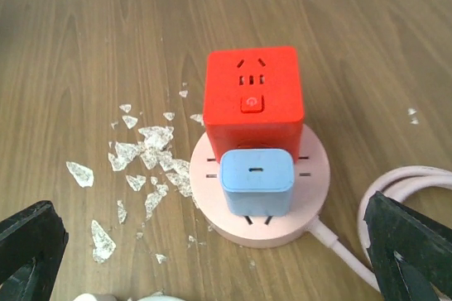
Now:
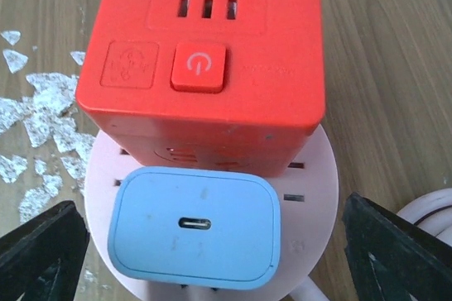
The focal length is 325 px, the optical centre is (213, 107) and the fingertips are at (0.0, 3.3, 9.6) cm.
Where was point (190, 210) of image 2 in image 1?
[253, 164]
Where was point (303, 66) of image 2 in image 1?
[293, 98]
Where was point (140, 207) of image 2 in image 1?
[231, 165]
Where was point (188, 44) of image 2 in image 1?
[246, 95]
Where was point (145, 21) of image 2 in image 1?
[226, 88]
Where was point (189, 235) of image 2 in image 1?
[254, 174]
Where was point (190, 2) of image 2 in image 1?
[243, 78]
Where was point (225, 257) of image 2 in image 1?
[270, 180]
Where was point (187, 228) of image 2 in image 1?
[253, 172]
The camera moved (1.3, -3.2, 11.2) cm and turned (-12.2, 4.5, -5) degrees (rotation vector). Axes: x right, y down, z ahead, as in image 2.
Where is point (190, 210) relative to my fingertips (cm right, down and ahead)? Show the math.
Match in image 1: (253, 164)
Lens distortion: small
Without the rotation = (253, 164) rotated by (12.2, -4.5, 5) degrees = (225, 96)
Disparity in y = 96 - 210 = -114 px
Pixels from centre = 96 - 107 = -11 px
Depth = (focal length · move down - pixels from centre · move ahead) / disparity = (325 · (-3.2) - (-11) · 11.2) / (-114) = (-1040 - (-123.2)) / (-114) = -916.8 / (-114) = 8.0 cm
Right of the camera = (x - centre x) · depth / focal length = (190 - 213) · 8.0 / 325 = -0.6 cm
Down from the camera = (y - centre y) · depth / focal length = (210 - 107) · 8.0 / 325 = 2.5 cm
From the fingertips = (right, down, depth) - fingertips = (-0.6, 2.5, 8.0) - (0.0, 3.3, 9.6) = (-0.6, -0.8, -1.6) cm
Between the fingers? maybe
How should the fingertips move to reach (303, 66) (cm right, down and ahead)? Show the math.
Match in image 1: (293, 98)
Lens distortion: small
Without the rotation = (293, 98) rotated by (12.2, -4.5, 5) degrees = (272, 34)
Disparity in y = 34 - 66 = -32 px
Pixels from centre = 34 - 107 = -73 px
Depth = (focal length · move down - pixels from centre · move ahead) / disparity = (325 · (-3.2) - (-73) · 11.2) / (-32) = (-1040 - (-817.6)) / (-32) = -222.4 / (-32) = 7.0 cm
Right of the camera = (x - centre x) · depth / focal length = (303 - 213) · 7.0 / 325 = 1.9 cm
Down from the camera = (y - centre y) · depth / focal length = (66 - 107) · 7.0 / 325 = -0.9 cm
From the fingertips = (right, down, depth) - fingertips = (1.9, -0.9, 7.0) - (0.0, 3.3, 9.6) = (1.9, -4.2, -2.6) cm
Between the fingers? no
